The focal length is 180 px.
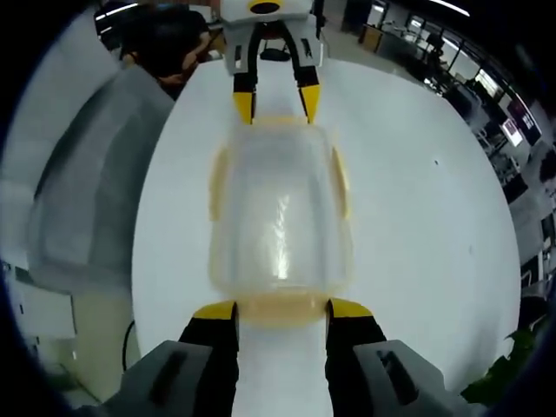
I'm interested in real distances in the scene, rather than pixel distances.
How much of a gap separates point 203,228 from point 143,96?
336 mm

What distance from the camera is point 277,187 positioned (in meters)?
0.216

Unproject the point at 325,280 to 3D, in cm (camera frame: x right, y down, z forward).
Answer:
(5.3, 8.0, 20.4)

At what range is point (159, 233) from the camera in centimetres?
21.5

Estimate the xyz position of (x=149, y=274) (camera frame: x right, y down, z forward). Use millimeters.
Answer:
(-177, 83, 193)

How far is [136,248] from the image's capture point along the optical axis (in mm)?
204

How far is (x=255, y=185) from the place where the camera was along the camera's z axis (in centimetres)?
21.5

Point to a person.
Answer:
(166, 43)

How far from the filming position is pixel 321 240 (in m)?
0.222

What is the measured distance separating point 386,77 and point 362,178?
569 mm

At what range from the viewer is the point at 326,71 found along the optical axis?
41.5 cm

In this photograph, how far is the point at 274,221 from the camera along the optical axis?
7.87 inches

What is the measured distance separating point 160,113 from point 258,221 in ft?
1.211

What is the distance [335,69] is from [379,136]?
12.73 inches

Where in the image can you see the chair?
(78, 199)

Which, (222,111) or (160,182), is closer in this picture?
(160,182)

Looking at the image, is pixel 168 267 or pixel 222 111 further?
pixel 222 111

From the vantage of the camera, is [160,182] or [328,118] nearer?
[160,182]

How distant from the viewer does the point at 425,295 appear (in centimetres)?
19.4
